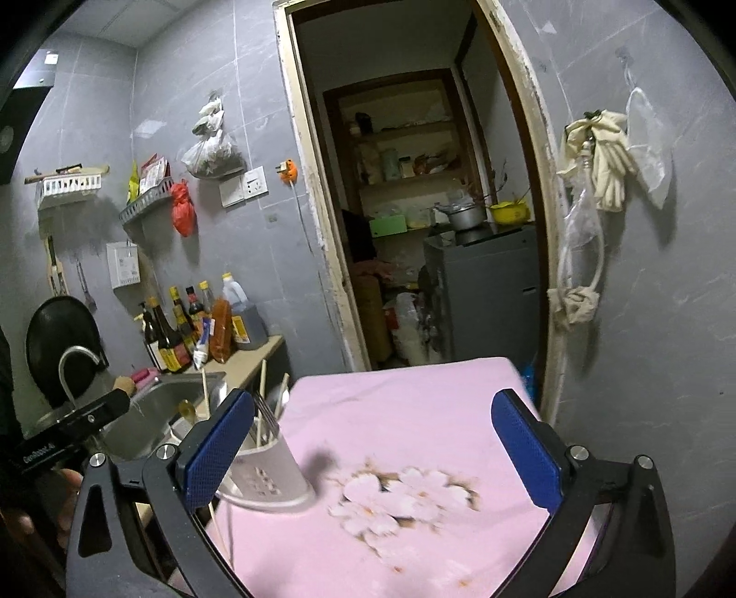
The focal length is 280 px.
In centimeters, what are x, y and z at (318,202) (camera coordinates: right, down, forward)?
(-15.3, -31.8, 78.2)

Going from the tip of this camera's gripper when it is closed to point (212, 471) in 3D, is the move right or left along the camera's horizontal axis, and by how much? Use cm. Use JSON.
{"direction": "left", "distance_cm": 5.1}

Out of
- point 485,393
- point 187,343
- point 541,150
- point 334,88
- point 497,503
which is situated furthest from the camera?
point 334,88

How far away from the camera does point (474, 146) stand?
1649mm

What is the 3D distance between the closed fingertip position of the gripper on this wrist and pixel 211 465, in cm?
8.0

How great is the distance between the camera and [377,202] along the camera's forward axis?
201.2 centimetres

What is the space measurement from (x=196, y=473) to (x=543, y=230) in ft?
3.32

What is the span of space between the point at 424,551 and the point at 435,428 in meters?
0.21

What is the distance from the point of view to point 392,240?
203.4 centimetres

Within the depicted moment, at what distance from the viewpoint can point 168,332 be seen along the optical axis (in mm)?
758

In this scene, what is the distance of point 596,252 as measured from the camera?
2.002ft

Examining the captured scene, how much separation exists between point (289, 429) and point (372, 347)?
4.527 ft

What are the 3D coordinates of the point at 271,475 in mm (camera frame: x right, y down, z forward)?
(-118, 196, 279)

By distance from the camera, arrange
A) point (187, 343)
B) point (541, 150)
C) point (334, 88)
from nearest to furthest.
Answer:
1. point (541, 150)
2. point (187, 343)
3. point (334, 88)

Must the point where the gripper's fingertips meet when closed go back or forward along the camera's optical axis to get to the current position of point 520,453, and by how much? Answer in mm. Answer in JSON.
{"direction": "back", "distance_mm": 50}

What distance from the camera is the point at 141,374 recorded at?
2.450 feet

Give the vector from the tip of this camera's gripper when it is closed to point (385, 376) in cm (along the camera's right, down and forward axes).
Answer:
(3.1, 10.2, 45.0)

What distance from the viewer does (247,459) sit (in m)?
0.26

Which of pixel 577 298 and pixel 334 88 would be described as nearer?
pixel 577 298

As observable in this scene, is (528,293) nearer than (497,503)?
No

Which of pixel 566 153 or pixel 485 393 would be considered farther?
pixel 566 153

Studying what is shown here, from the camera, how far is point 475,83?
1.25 metres

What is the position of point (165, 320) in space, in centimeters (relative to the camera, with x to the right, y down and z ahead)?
(-67.7, 3.4, 75.9)

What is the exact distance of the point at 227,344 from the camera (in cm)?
81.2

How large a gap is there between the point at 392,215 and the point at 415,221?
0.19 metres

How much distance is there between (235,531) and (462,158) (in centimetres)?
222.1

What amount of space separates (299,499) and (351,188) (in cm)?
193.9
